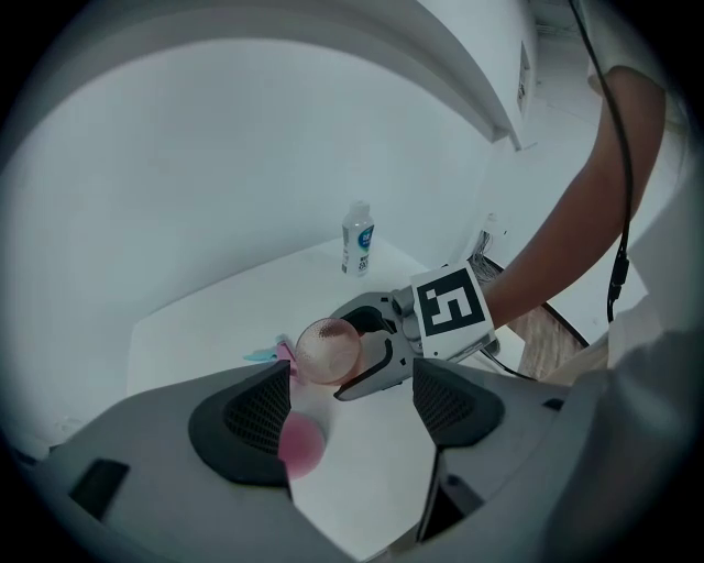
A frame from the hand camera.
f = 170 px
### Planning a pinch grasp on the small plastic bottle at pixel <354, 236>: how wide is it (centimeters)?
It measures about 6.2 centimeters.

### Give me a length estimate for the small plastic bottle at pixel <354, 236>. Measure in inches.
It's 6.9 inches long.

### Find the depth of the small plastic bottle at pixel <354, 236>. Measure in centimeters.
34.0 centimeters or so.

